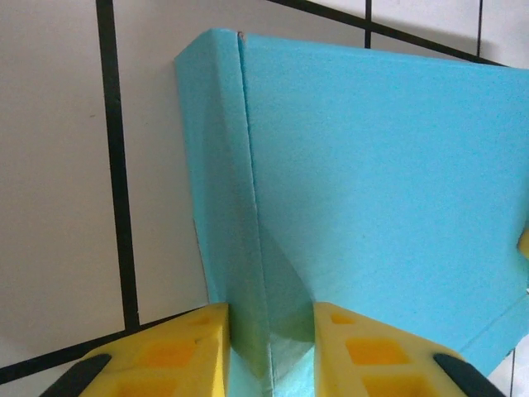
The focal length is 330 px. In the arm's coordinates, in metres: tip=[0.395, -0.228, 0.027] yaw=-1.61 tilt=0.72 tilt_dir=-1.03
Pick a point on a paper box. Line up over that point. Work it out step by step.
Paper box: pixel (372, 183)
Where the gripper would land: (267, 319)
Error right in the picture ≈ 0.040 m
Error up in the picture ≈ 0.039 m
Picture right, in the arm's axes = (cos(yaw), sin(yaw)) = (cos(-1.61), sin(-1.61)) = (-0.039, -0.999)
Picture up, in the arm's axes = (-sin(yaw), cos(yaw)) = (0.999, -0.039)
Move = error right × picture right + error up × picture up = 0.040 × (-0.039, -0.999) + 0.039 × (0.999, -0.039) = (0.037, -0.041) m
Goal = tip + move = (0.395, -0.228) + (0.037, -0.041) = (0.432, -0.269) m
Length of the move = √(0.037² + (-0.041)²) = 0.055 m
Lined up before the move (within 0.02 m)? 0.055 ≥ 0.02, so no
